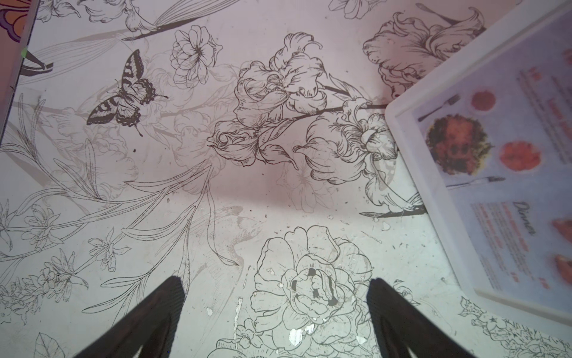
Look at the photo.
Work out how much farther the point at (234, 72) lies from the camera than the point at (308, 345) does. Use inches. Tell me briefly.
by 1.2 inches
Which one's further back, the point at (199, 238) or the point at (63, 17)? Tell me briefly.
I'd go with the point at (63, 17).
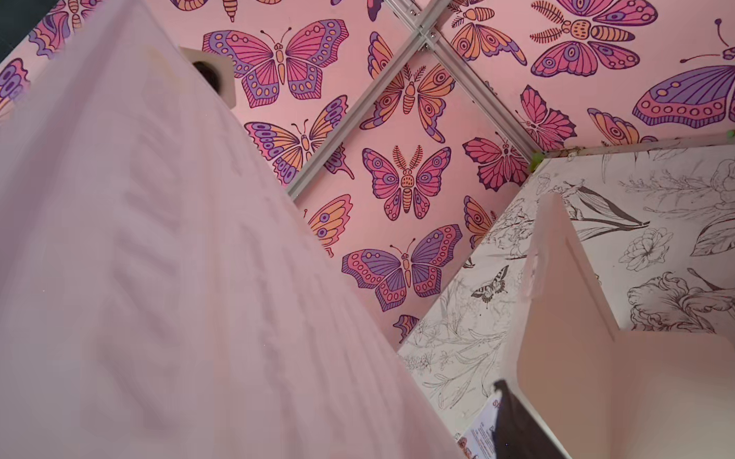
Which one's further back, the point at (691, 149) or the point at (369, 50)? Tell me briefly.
I'd go with the point at (369, 50).
